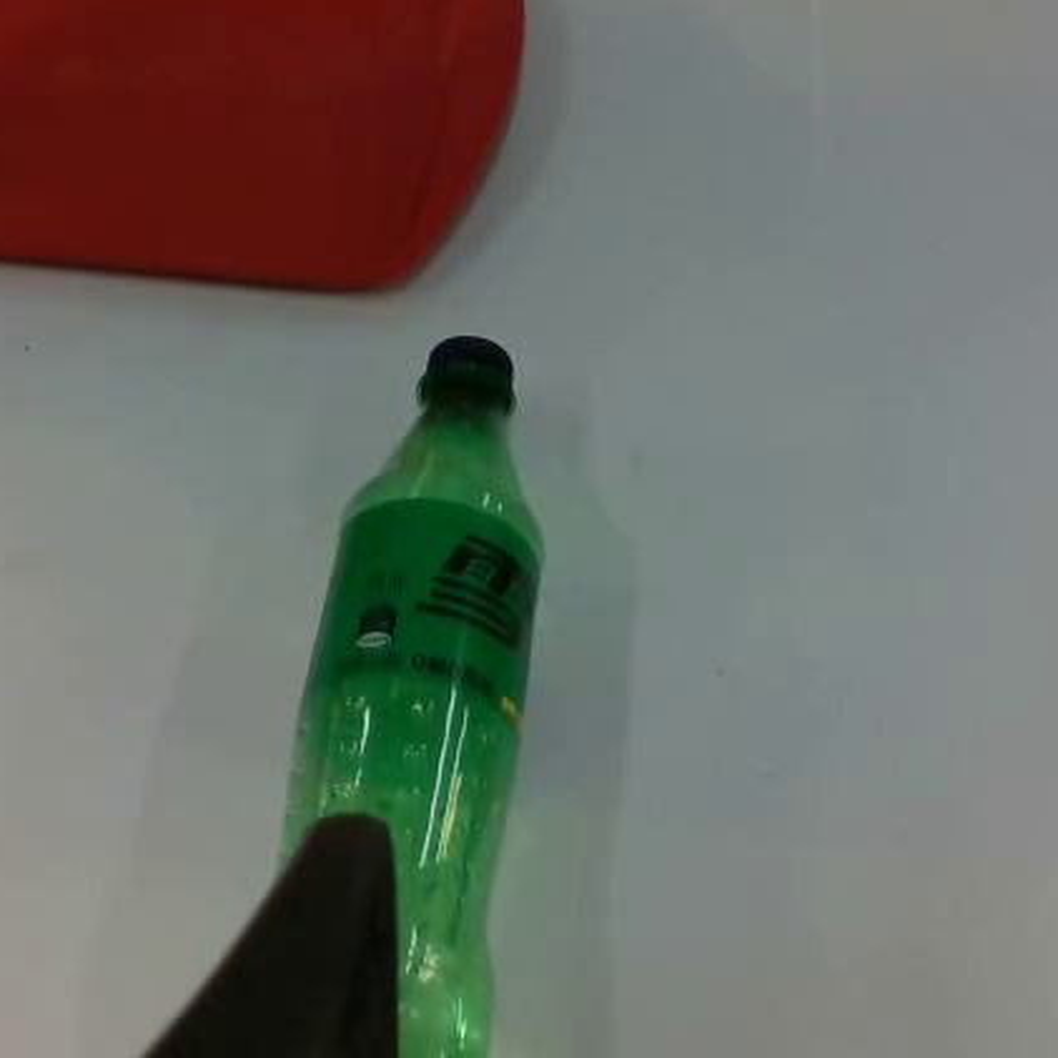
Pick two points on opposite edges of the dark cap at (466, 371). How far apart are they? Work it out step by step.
True size ≈ 2.7 cm
Opposite edges: (427, 366), (512, 377)
Size in pixels = √((512 - 427)² + (377 - 366)²) = 86 px
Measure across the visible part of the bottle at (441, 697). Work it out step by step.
True size ≈ 5.8 cm
Opposite edges: (305, 683), (522, 706)
Size in pixels = √((522 - 305)² + (706 - 683)²) = 218 px
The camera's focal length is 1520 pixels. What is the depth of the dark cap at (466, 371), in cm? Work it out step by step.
Depth = focal length × true size / size in pixels = 1520 × 2.7 / 86 = 47.7 cm
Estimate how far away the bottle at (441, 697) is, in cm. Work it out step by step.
Depth = focal length × true size / size in pixels = 1520 × 5.8 / 218 = 40.4 cm
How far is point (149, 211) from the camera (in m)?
0.60
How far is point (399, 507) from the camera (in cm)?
42.8
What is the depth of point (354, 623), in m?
0.41
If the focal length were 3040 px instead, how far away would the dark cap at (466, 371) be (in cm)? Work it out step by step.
Depth = focal length × true size / size in pixels = 3040 × 2.7 / 86 = 95.4 cm
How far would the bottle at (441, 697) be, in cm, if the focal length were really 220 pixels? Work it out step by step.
Depth = focal length × true size / size in pixels = 220 × 5.8 / 218 = 5.9 cm
